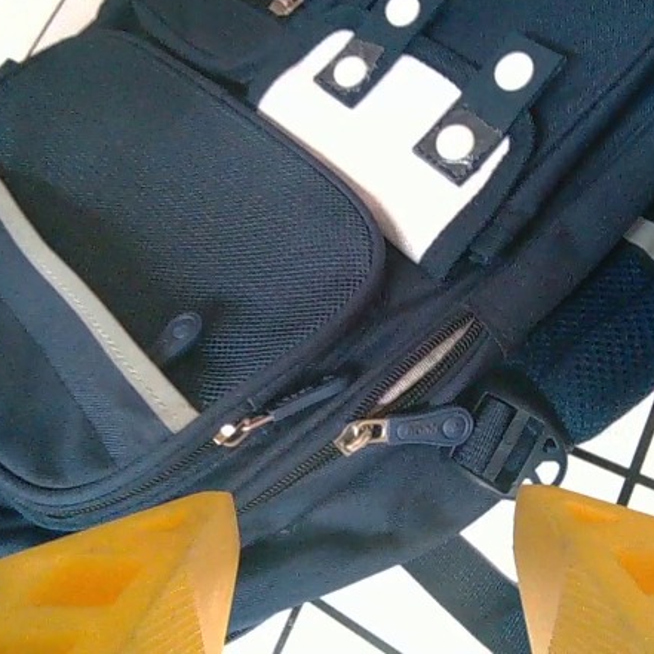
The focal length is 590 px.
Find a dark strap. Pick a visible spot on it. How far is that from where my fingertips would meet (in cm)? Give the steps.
Where the fingertips would meet: at (372, 520), depth ≈ 9.3 cm
Dark strap: at (454, 571), depth ≈ 22.6 cm
Forward = object depth - fingertip depth = 22.6 - 9.3 = 13.3 cm
Right of the fingertips ≈ 3.5 cm
Down from the fingertips ≈ 6.9 cm
Distance = sqrt(forward^2 + right^2 + down^2) = sqrt(13.3^2 + 3.5^2 + 6.9^2) = 15.4 cm
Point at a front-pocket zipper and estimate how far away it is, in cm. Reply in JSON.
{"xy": [378, 423], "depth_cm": 18.8}
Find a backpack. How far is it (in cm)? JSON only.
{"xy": [349, 224], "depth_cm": 21.6}
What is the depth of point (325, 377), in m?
0.192
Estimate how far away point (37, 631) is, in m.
0.058
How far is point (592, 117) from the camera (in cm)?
20.5
